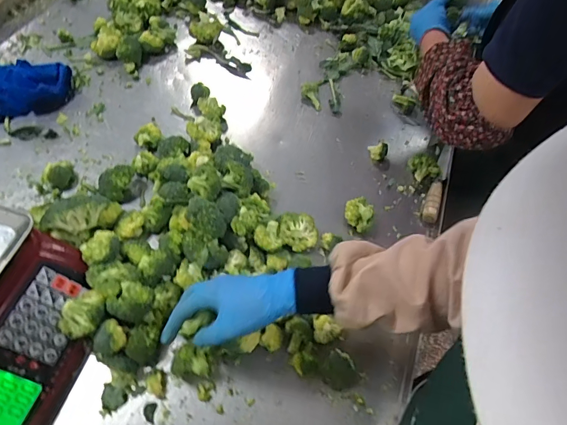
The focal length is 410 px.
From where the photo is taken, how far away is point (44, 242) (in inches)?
23.24

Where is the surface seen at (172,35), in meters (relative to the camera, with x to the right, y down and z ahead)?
(-0.254, -0.405, 0.929)

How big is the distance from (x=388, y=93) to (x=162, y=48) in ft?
1.68

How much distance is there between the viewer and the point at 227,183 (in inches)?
26.89

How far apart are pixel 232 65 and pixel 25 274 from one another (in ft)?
1.96

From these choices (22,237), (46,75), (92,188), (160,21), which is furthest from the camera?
(160,21)

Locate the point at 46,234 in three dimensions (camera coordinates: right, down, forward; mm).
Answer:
(-344, 33, 593)

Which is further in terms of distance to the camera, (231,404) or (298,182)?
(298,182)

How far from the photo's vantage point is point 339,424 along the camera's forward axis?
1.819 ft

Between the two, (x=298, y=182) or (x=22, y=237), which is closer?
(x=22, y=237)

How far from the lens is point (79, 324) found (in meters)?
0.55

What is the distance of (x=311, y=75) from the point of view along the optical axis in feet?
2.96

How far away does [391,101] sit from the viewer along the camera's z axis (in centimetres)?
87.9

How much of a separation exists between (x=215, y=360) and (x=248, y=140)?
40.8cm

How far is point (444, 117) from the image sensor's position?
62.6 centimetres

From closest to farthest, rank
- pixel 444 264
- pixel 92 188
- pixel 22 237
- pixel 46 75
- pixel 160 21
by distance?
pixel 444 264
pixel 22 237
pixel 92 188
pixel 46 75
pixel 160 21

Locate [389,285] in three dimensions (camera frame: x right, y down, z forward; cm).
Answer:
(11.3, 7.8, 43.3)

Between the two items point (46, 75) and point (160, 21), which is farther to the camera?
point (160, 21)

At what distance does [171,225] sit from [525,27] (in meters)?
0.58

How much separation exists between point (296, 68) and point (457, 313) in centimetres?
67.4

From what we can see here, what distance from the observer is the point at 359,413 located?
1.839 feet

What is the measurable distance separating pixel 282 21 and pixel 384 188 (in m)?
0.53

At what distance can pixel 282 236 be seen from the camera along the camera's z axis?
678mm
